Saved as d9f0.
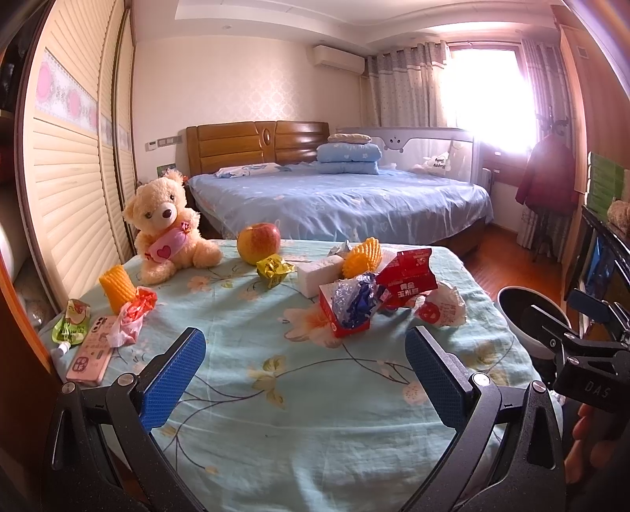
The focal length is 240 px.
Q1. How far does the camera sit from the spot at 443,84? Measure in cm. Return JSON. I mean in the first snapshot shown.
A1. {"answer_cm": 194}

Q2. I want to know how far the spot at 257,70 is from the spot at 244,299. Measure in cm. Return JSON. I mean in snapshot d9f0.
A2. {"answer_cm": 293}

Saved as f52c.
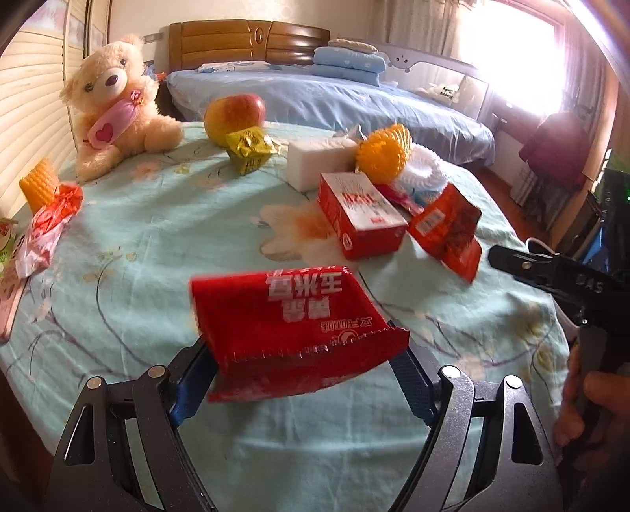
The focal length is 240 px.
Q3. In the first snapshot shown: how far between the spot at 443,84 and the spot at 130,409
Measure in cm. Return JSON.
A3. {"answer_cm": 330}

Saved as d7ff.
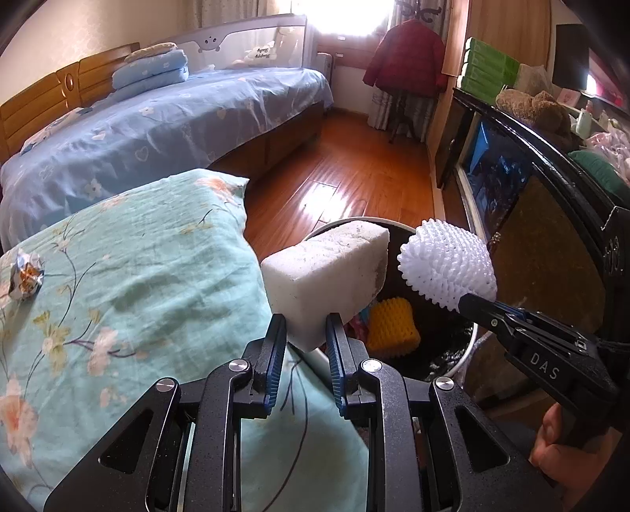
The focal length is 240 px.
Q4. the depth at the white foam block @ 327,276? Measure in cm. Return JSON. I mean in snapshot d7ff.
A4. {"answer_cm": 11}

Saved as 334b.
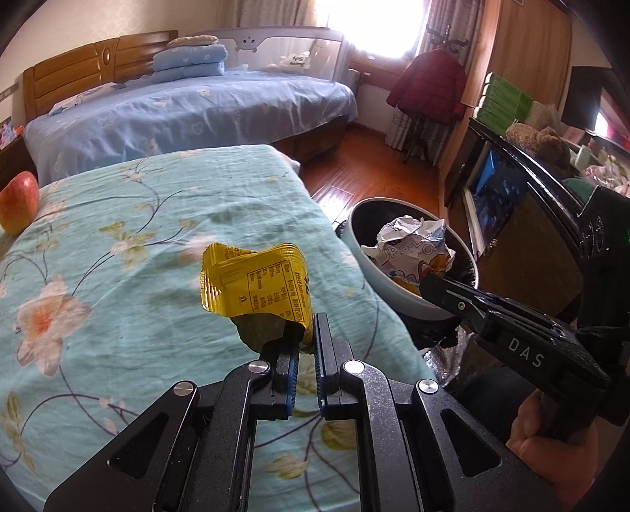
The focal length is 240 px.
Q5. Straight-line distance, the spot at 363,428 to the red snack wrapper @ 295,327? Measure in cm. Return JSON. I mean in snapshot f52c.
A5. {"answer_cm": 7}

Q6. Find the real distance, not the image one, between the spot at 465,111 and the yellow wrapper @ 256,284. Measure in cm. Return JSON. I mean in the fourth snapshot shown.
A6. {"answer_cm": 200}

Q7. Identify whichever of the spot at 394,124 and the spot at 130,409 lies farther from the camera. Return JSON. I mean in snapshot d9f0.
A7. {"answer": "spot at 394,124"}

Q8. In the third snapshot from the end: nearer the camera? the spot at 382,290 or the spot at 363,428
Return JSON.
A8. {"answer": "spot at 363,428"}

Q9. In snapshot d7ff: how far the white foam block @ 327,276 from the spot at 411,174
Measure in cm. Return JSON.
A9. {"answer_cm": 156}

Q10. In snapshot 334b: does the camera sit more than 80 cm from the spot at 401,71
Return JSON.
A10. {"answer": true}

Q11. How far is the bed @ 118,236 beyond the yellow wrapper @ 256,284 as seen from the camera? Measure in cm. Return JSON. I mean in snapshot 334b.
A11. {"answer_cm": 9}

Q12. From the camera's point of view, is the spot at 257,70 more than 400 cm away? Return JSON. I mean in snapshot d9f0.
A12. {"answer": false}

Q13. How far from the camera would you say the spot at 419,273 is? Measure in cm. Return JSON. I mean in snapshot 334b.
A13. {"answer_cm": 16}

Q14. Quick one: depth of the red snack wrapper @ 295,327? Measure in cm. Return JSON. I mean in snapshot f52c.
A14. {"answer_cm": 9}

